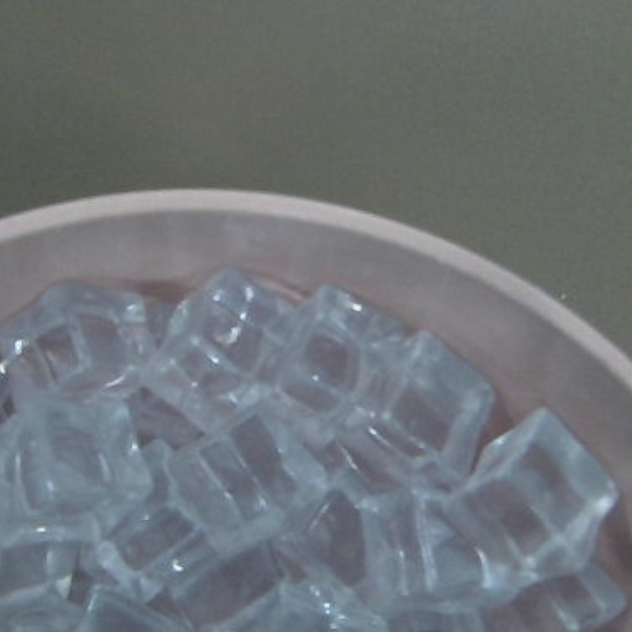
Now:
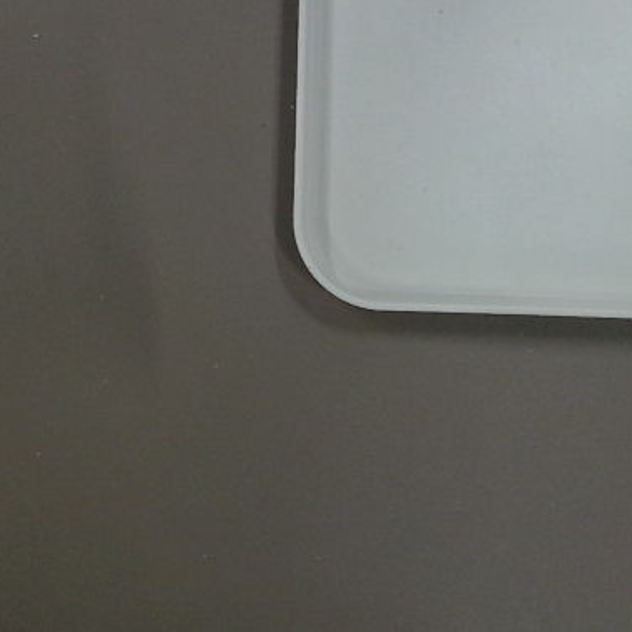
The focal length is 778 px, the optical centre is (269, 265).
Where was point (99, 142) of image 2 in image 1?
out of view
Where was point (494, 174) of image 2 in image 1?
out of view
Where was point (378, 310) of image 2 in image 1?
out of view
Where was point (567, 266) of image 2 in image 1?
out of view
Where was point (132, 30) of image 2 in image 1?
out of view
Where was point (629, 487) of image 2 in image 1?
out of view
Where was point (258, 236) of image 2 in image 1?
out of view
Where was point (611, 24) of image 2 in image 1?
out of view
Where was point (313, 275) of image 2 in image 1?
out of view
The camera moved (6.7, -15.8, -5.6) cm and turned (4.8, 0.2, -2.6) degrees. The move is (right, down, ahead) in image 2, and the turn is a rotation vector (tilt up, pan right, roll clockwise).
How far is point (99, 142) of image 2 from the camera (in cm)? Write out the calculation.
In image 1: out of view, so can't triangulate
Estimated depth ≈ 31.3 cm
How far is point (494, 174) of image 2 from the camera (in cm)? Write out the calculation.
In image 1: out of view, so can't triangulate
Estimated depth ≈ 32.2 cm
